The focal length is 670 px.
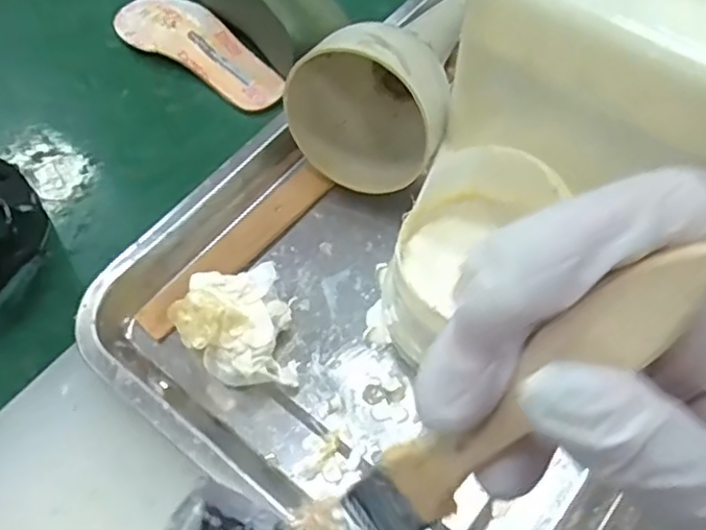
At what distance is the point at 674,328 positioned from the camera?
12.7 centimetres

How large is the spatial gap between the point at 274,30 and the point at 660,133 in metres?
0.33

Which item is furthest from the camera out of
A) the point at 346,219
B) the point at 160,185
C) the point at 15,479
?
the point at 160,185

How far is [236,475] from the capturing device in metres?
0.32

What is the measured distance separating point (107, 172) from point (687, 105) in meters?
0.40

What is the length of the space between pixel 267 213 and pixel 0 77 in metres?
0.30

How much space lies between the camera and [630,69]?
0.870 ft

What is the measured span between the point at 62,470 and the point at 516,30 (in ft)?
1.02

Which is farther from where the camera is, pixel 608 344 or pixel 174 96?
pixel 174 96

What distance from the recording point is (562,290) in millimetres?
131

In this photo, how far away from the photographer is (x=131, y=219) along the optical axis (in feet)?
1.59

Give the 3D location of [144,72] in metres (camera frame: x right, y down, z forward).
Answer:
(-0.168, -0.155, 0.543)

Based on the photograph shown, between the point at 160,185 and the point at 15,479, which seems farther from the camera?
the point at 160,185

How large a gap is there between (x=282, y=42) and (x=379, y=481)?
41.1cm

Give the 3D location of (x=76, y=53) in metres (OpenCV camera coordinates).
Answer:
(-0.230, -0.176, 0.560)

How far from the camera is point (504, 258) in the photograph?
0.13 metres

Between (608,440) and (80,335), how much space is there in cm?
30.5

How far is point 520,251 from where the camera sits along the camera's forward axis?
0.13m

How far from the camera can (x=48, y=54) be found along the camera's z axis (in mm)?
561

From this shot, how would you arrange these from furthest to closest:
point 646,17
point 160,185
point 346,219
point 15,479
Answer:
point 160,185 > point 346,219 > point 15,479 > point 646,17

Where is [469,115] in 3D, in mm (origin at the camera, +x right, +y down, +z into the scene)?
(60, -77, 345)

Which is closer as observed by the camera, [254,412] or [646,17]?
[646,17]

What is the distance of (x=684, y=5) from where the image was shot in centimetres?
26.1
